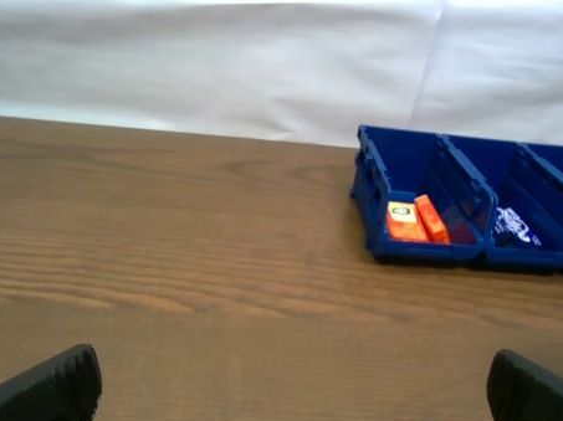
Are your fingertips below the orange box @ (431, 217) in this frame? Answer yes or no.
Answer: yes
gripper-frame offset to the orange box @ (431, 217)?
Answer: right by 14.2 centimeters, down by 10.5 centimeters, forward by 31.2 centimeters
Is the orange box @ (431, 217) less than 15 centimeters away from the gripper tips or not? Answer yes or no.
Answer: no
